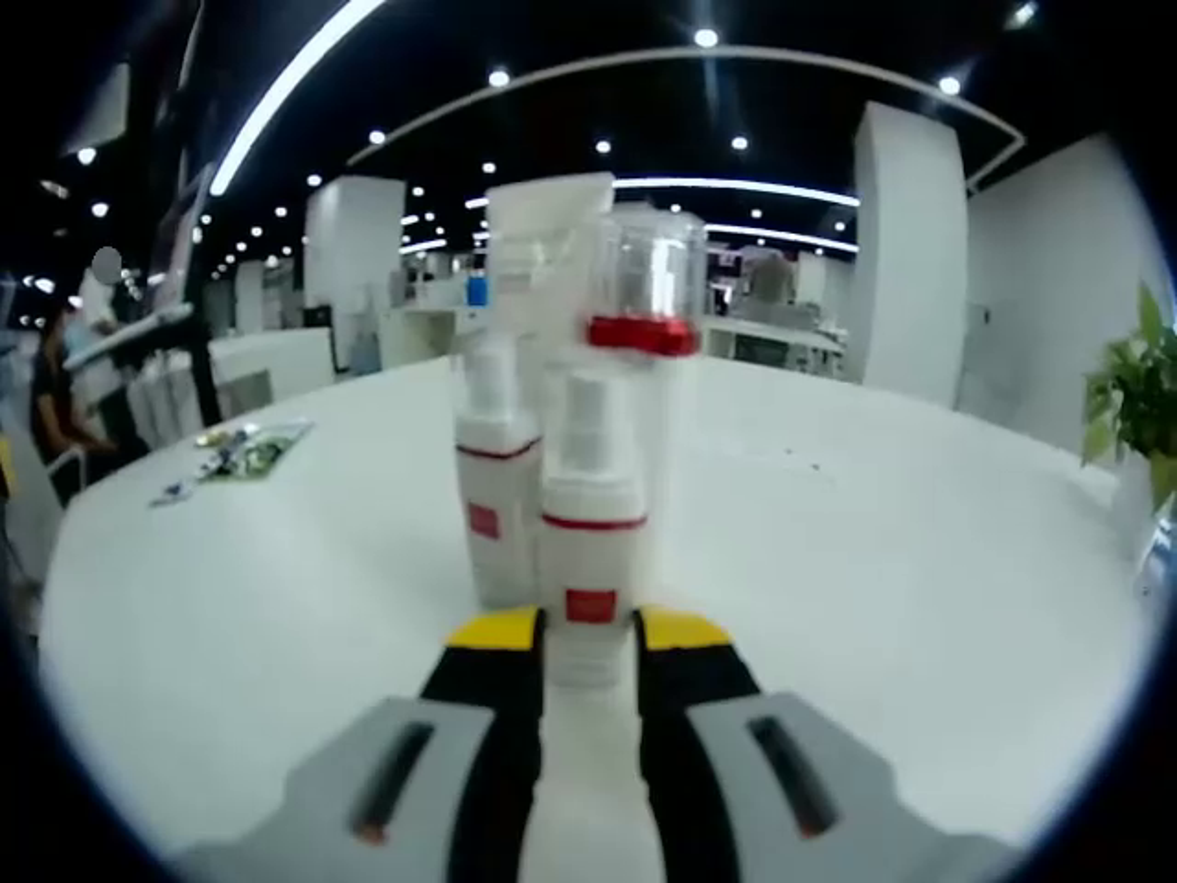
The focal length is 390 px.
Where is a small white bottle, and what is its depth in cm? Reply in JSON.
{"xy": [591, 497], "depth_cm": 9.8}
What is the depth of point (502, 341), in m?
0.138
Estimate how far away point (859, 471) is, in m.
0.308
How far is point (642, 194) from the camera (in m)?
4.834
